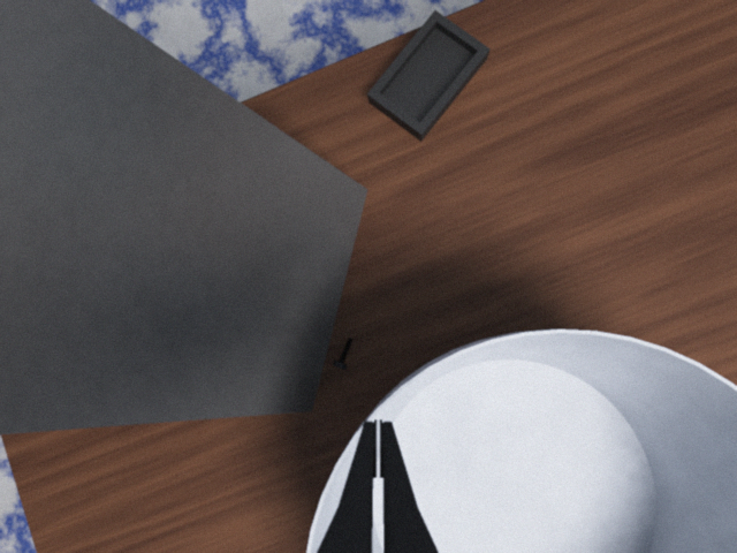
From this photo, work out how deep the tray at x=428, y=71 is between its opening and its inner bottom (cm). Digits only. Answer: 0.8
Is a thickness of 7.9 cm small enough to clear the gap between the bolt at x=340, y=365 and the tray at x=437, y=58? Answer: yes
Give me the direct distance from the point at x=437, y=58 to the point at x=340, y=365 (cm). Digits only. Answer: 21.8
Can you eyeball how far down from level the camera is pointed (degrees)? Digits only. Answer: 83
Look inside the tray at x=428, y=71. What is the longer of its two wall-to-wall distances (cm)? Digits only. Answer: 6.2
